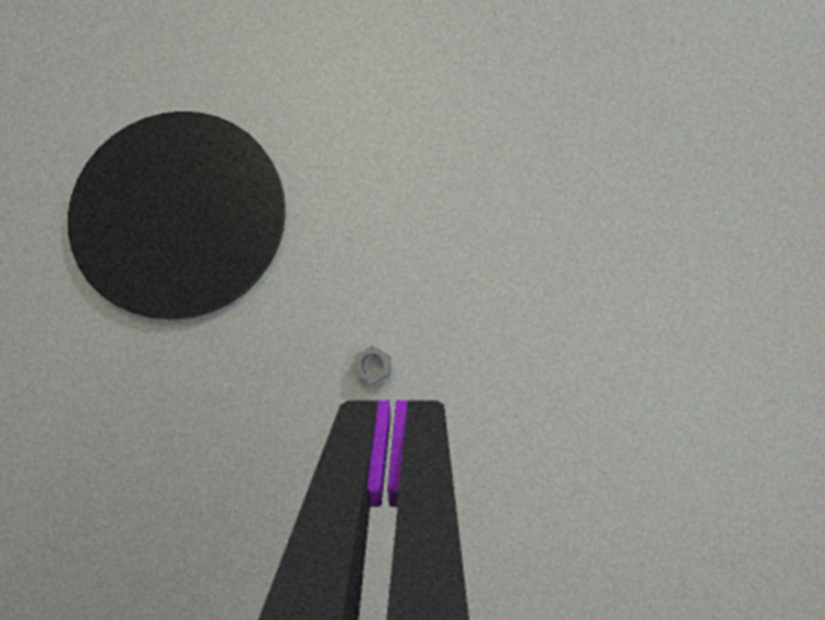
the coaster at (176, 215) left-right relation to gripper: left
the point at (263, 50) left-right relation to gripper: left
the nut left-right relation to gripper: left
